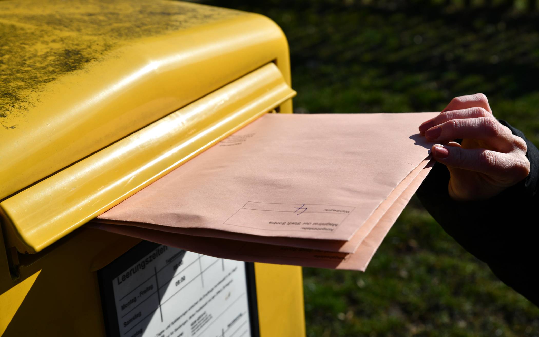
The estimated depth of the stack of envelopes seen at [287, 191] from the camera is 55.1 cm.
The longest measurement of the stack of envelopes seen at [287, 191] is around 25.0 cm.
